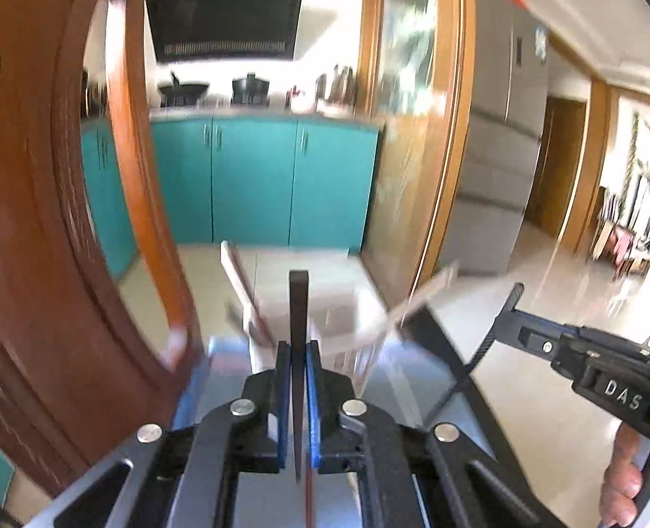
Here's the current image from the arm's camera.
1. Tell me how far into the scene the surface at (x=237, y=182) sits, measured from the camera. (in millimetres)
About 1426 millimetres.
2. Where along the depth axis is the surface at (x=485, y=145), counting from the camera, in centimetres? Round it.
It's 137 centimetres away.
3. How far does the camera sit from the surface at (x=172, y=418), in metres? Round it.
The surface at (x=172, y=418) sits about 0.26 metres away.
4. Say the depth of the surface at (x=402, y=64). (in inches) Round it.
Approximately 46 inches.
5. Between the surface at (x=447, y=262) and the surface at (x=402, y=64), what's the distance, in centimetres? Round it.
Close to 112 centimetres.
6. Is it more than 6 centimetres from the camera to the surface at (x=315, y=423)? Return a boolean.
True
